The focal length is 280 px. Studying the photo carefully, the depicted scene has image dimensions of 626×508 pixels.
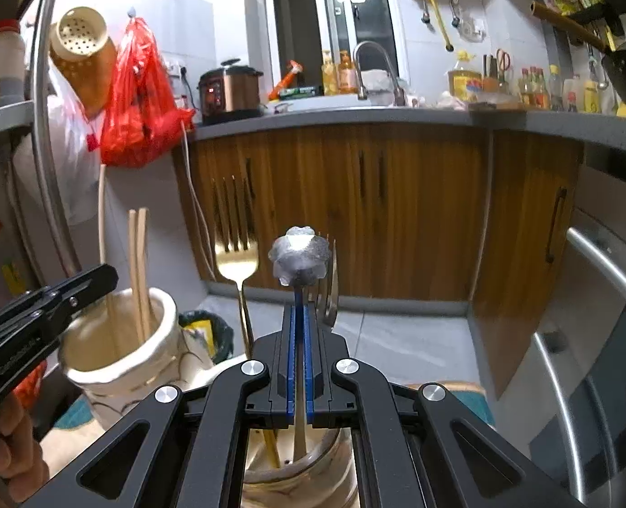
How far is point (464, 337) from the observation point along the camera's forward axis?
940mm

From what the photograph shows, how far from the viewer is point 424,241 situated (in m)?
0.929

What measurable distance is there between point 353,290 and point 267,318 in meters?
0.383

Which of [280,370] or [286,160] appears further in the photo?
[286,160]

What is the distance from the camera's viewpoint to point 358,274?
1058 millimetres

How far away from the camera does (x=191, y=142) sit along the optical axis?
0.978m

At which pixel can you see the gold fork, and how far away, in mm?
(237, 258), 153 mm

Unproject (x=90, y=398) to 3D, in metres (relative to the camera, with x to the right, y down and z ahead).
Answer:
(-0.117, 0.079, 0.097)

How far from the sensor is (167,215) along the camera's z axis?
105.1 centimetres

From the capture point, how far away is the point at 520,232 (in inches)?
21.95

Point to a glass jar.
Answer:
(300, 484)

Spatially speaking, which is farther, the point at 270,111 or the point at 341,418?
the point at 270,111

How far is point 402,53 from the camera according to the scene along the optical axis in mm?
1146

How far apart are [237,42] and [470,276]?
1567 millimetres

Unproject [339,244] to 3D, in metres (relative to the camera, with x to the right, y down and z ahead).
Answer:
(0.098, -0.033, 1.022)

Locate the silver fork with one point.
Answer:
[330, 290]

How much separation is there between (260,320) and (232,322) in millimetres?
128

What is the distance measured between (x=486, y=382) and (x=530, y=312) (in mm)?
337

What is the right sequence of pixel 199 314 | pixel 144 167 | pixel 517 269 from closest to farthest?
pixel 517 269, pixel 199 314, pixel 144 167

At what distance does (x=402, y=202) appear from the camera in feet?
2.924
